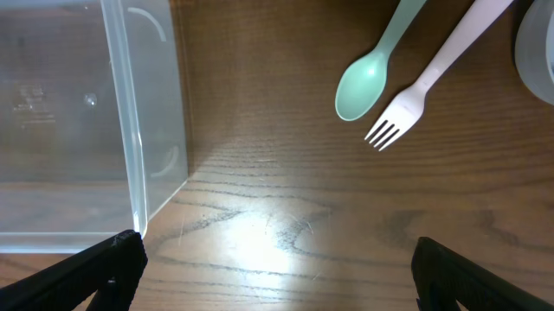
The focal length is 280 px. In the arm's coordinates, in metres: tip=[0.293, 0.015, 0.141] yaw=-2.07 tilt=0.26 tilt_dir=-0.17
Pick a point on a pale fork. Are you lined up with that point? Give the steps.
Pale fork: at (401, 116)
Where the gripper would land: (290, 161)
Offset right in the image ≈ 0.087 m
Offset up in the image ≈ 0.041 m
Image right, in the arm's axes = (cos(yaw), sin(yaw)) = (cos(-2.07), sin(-2.07)) = (-0.479, -0.878)
Image up, in the arm's axes = (-sin(yaw), cos(yaw)) = (0.878, -0.479)
Move = offset right · image right + offset up · image up = 0.087 · (-0.479, -0.878) + 0.041 · (0.878, -0.479) = (-0.006, -0.096) m
Goal = tip + move = (0.293, 0.015) + (-0.006, -0.096) = (0.287, -0.081) m
Distance to move = √((-0.006)² + (-0.096)²) = 0.096 m
Lined up (within 0.02 m)? 0.096 ≥ 0.02, so no
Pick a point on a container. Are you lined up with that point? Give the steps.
Container: at (93, 147)
Where the gripper would land: (290, 161)
Offset right in the image ≈ -0.185 m
Offset up in the image ≈ 0.009 m
Image right, in the arm's axes = (cos(yaw), sin(yaw)) = (cos(-2.07), sin(-2.07)) = (-0.479, -0.878)
Image up, in the arm's axes = (-sin(yaw), cos(yaw)) = (0.878, -0.479)
Move = offset right · image right + offset up · image up = -0.185 · (-0.479, -0.878) + 0.009 · (0.878, -0.479) = (0.097, 0.158) m
Goal = tip + move = (0.293, 0.015) + (0.097, 0.158) = (0.390, 0.173) m
Distance to move = √(0.097² + 0.158²) = 0.185 m
Lined up (within 0.02 m)? 0.185 ≥ 0.02, so no
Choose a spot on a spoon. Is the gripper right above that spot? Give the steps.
Spoon: at (362, 82)
Where the gripper would land: (290, 161)
Offset right in the image ≈ 0.056 m
Offset up in the image ≈ 0.067 m
Image right, in the arm's axes = (cos(yaw), sin(yaw)) = (cos(-2.07), sin(-2.07)) = (-0.479, -0.878)
Image up, in the arm's axes = (-sin(yaw), cos(yaw)) = (0.878, -0.479)
Move = offset right · image right + offset up · image up = 0.056 · (-0.479, -0.878) + 0.067 · (0.878, -0.479) = (0.032, -0.081) m
Goal = tip + move = (0.293, 0.015) + (0.032, -0.081) = (0.325, -0.066) m
Distance to move = √(0.032² + (-0.081)²) = 0.087 m
Lined up (within 0.02 m)? 0.087 ≥ 0.02, so no
